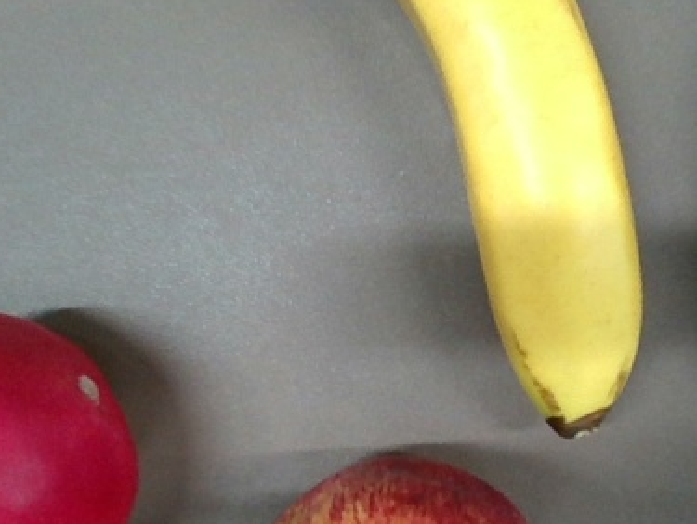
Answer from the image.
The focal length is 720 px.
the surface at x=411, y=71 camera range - 19 centimeters.
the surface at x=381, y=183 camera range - 20 centimeters.
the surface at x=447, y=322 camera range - 19 centimeters.
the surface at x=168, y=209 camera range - 20 centimeters.
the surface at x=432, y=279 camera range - 19 centimeters.
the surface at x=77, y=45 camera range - 21 centimeters.
